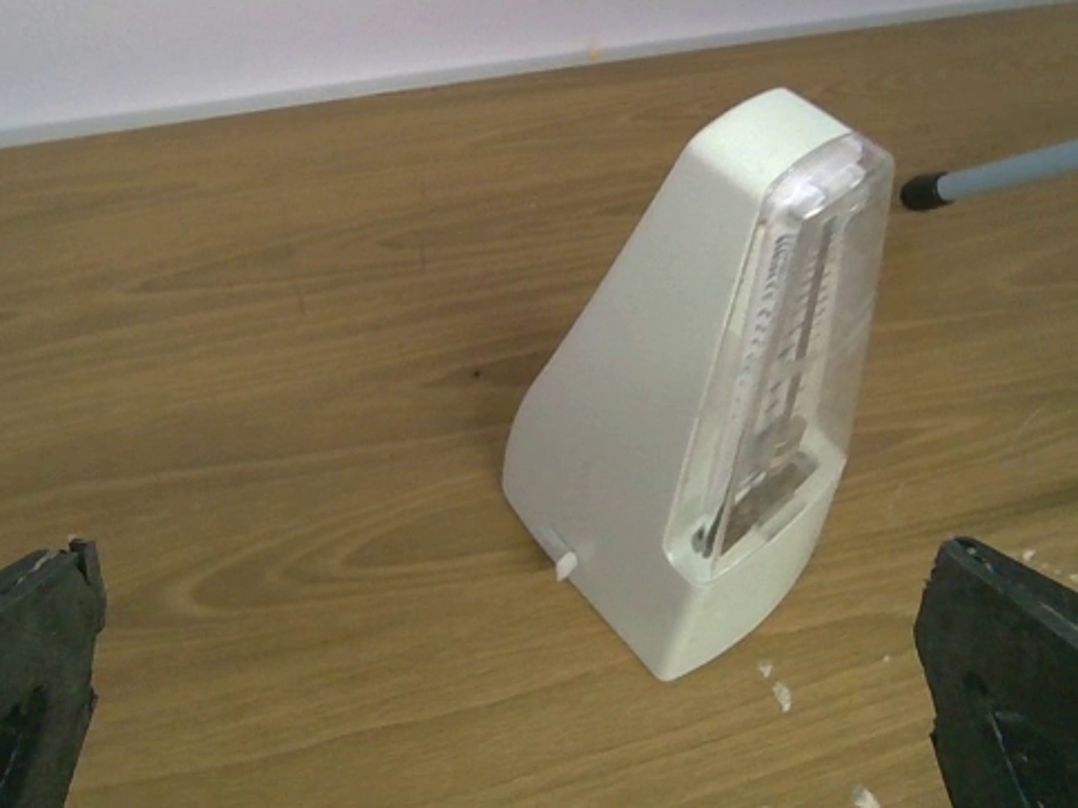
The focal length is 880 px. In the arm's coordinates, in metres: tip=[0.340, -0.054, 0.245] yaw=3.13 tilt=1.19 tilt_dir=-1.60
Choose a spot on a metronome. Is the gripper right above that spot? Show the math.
Metronome: at (713, 412)
Where the gripper would land: below the image
Gap right in the image ≈ 0.062 m
Gap up in the image ≈ 0.097 m
Image right, in the arm's axes = (cos(yaw), sin(yaw)) = (cos(3.13), sin(3.13)) = (-1.000, 0.012)
Image up, in the arm's axes = (-sin(yaw), cos(yaw)) = (-0.012, -1.000)
Move = gap right * image right + gap up * image up = 0.062 * (-1.000, 0.012) + 0.097 * (-0.012, -1.000) = (-0.063, -0.096) m
New position = tip + move = (0.340, -0.054) + (-0.063, -0.096) = (0.277, -0.150) m
Distance to move = sqrt((-0.063)^2 + (-0.096)^2) = 0.115 m
Lined up (within 0.02 m)? 0.115 >= 0.02, so no
